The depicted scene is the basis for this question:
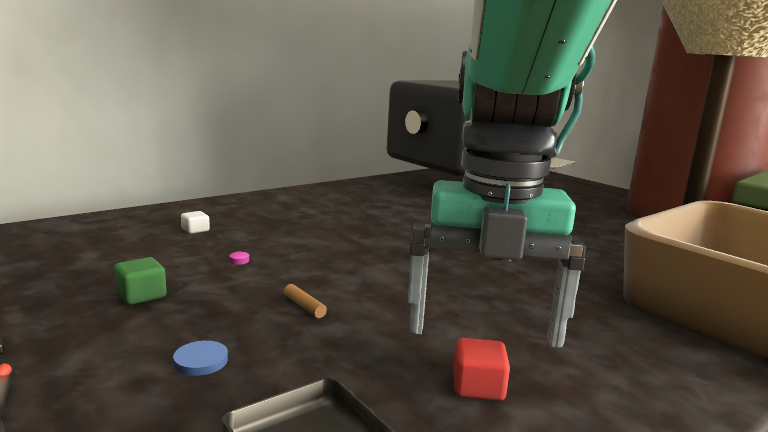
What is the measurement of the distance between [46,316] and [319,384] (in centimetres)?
32.7

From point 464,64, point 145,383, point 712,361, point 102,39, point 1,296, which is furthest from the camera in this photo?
point 102,39

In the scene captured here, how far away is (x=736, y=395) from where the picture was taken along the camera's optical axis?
1.720 ft

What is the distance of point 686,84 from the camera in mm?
961

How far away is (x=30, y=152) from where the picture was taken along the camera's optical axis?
1.132 m

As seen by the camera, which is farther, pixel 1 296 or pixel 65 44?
pixel 65 44

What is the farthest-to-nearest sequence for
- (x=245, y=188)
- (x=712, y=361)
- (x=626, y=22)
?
(x=626, y=22) > (x=245, y=188) > (x=712, y=361)

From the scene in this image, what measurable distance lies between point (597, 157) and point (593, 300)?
6.406 feet

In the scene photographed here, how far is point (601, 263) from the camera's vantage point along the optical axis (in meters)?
0.836

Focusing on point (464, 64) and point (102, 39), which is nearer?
point (464, 64)

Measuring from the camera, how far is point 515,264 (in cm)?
81.3

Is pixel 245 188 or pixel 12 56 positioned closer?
pixel 12 56

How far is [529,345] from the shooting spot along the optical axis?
59.3cm

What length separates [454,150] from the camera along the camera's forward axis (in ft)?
3.409

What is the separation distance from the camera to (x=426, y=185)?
4.067 feet

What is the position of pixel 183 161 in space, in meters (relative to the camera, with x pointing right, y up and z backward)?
(-0.467, 0.127, -1.333)

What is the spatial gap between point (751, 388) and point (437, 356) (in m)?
0.294

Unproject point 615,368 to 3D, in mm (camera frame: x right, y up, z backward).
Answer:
(226, -149, -558)

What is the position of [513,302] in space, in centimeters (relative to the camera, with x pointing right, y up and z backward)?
(15.6, -10.4, -69.1)

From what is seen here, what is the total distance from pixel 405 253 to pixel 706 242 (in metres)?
0.431

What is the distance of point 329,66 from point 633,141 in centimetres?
174.8

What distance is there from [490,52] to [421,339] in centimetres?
33.7

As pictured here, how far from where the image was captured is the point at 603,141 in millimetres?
2503
